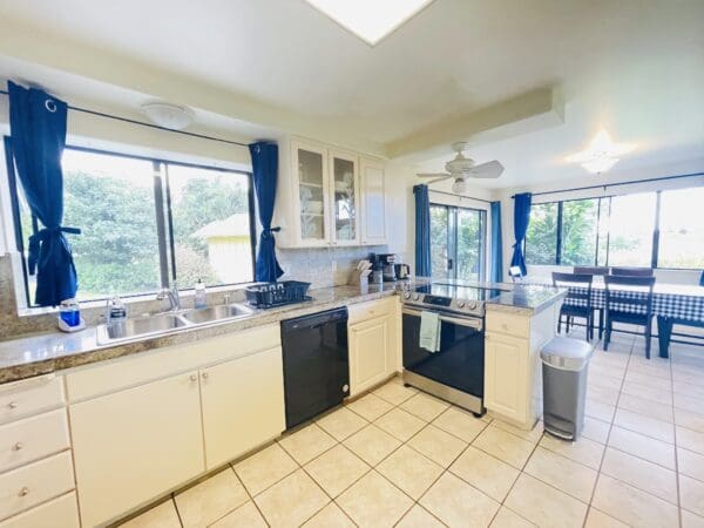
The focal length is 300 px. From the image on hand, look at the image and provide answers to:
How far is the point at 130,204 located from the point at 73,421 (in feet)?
4.53

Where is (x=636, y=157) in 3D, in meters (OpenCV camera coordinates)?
(3.66, -1.37, 3.83)

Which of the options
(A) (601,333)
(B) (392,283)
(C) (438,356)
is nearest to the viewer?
(C) (438,356)

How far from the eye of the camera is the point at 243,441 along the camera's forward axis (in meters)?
1.80

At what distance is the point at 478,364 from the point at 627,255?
433 centimetres

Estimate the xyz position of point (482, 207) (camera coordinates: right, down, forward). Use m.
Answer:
(2.50, -1.09, 5.67)

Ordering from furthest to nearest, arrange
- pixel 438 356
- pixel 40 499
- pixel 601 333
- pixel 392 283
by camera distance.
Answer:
pixel 601 333, pixel 392 283, pixel 438 356, pixel 40 499

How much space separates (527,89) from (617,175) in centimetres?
394

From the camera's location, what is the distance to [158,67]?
5.46ft

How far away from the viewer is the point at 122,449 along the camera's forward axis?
1396 millimetres

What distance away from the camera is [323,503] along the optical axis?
5.02 feet

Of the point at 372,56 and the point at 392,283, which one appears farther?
the point at 392,283

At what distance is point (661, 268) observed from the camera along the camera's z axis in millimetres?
4367

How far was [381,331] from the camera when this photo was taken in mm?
2605

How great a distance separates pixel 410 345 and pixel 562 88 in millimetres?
2192

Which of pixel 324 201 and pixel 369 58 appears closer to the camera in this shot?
pixel 369 58

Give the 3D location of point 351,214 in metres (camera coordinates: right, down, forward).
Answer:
(-0.01, -0.48, 2.89)

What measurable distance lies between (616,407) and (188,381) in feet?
10.0

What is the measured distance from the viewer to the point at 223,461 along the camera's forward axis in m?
1.73

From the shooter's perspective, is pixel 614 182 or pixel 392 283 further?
pixel 614 182

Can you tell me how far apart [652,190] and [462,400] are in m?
4.61

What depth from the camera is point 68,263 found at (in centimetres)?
169

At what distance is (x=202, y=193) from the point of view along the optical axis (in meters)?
2.38
